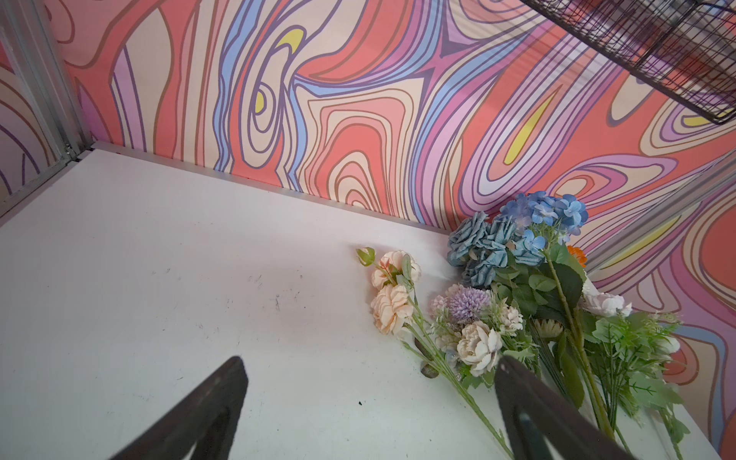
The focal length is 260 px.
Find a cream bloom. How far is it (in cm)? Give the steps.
Pixel: (479, 345)
Opposite edges: (461, 360), (498, 332)
Size in the image = sqrt((498 - 461)**2 + (360 - 332)**2) = 46 px
Actual size ~ 5.8 cm
Depth = focal length * actual size / size in the image = 260 * 5.8 / 46 = 32.8 cm
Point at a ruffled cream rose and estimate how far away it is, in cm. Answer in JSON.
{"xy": [392, 309], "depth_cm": 36.3}
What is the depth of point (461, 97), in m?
0.444
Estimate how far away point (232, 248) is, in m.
0.374
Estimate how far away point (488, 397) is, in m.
0.370
